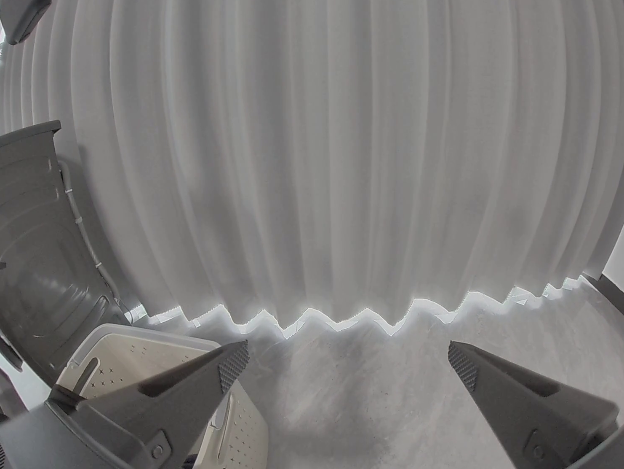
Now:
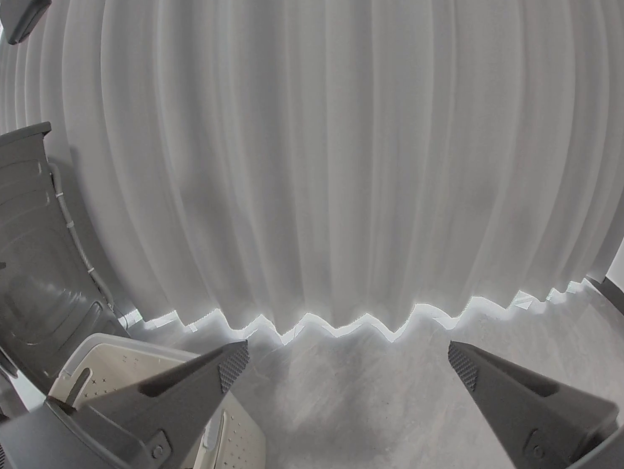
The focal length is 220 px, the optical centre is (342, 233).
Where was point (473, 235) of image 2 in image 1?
[467, 231]
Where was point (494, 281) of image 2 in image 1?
[490, 277]
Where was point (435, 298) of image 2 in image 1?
[432, 293]
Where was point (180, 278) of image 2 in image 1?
[186, 274]
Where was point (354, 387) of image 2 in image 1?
[354, 378]
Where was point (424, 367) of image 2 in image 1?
[422, 359]
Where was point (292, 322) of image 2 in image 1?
[293, 316]
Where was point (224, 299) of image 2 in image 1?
[228, 294]
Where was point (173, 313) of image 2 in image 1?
[177, 308]
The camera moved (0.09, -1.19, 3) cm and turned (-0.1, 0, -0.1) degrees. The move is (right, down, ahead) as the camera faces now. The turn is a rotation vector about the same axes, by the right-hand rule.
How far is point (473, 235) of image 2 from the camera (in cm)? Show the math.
Match in image 1: (467, 231)
Lens distortion: too large to triangulate
Depth by eye ≈ 58.9 cm
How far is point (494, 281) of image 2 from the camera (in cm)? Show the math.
Match in image 1: (490, 277)
Lens distortion: too large to triangulate
Depth by eye ≈ 71.5 cm
